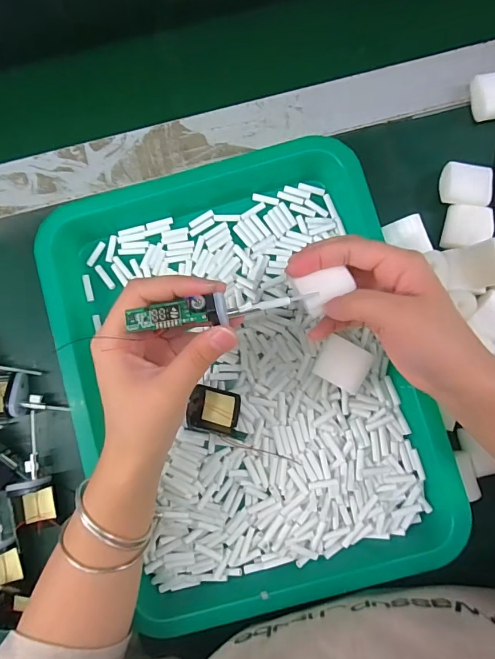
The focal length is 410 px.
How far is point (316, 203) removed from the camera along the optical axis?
0.35 m

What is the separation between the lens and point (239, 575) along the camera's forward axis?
313 millimetres

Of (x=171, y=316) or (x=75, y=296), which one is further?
(x=75, y=296)

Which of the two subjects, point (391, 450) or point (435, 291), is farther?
point (391, 450)

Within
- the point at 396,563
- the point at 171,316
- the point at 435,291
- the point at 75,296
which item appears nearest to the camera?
the point at 171,316

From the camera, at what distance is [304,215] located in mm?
346

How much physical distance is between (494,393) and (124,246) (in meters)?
0.29

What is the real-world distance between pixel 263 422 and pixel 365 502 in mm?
97

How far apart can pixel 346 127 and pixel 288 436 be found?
26.5 cm

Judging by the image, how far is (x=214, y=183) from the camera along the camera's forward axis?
1.143 ft

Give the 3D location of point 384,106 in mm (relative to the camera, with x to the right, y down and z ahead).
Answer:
(119, -193, 359)

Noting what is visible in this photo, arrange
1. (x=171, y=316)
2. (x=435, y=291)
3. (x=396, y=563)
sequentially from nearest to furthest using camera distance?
1. (x=171, y=316)
2. (x=435, y=291)
3. (x=396, y=563)

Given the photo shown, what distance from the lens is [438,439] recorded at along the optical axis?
0.30 metres

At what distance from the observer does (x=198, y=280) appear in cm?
22.4

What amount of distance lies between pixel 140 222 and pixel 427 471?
30.1 cm

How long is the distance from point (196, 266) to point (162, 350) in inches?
4.04

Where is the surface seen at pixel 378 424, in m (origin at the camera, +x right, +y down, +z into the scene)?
(0.101, 0.073, 0.319)

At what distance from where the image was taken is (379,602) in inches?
10.38

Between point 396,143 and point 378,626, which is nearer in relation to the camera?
point 378,626

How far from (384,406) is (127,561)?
209mm

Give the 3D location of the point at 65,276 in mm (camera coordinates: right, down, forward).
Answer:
(-143, -42, 326)

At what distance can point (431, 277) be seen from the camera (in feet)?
0.77

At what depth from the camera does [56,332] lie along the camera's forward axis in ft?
1.05
